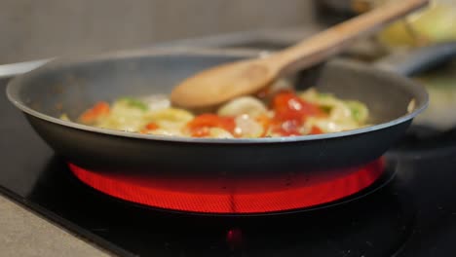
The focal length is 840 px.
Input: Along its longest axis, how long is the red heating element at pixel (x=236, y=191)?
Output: 7.6 inches
